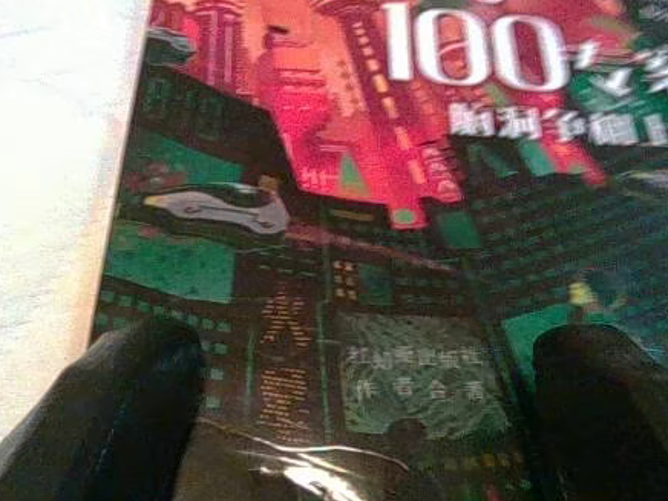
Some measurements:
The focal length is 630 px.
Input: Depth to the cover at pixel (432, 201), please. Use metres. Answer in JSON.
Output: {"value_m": 0.124}
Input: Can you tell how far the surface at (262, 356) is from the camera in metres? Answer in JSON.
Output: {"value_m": 0.103}
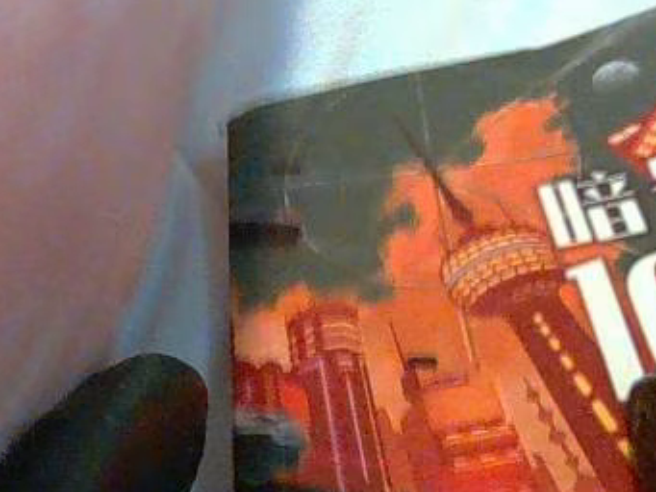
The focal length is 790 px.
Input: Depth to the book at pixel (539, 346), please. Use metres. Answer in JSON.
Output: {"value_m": 0.109}
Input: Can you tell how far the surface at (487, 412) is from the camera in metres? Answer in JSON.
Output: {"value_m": 0.104}
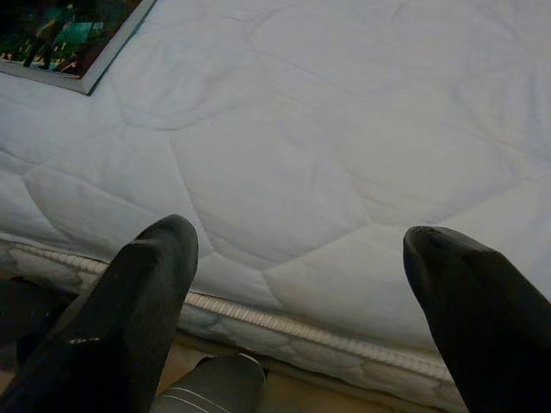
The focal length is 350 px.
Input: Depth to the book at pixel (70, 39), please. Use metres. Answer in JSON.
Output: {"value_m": 0.276}
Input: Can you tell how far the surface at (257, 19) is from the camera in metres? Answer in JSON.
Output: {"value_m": 0.299}
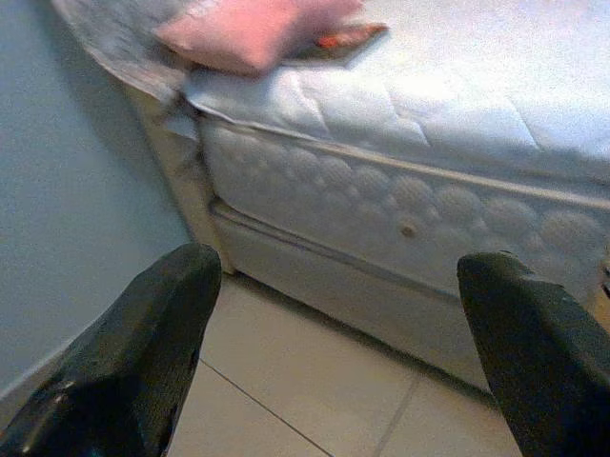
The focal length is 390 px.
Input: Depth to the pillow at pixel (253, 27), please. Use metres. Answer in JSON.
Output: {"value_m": 0.680}
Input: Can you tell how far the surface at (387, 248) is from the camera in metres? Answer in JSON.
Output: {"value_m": 0.642}
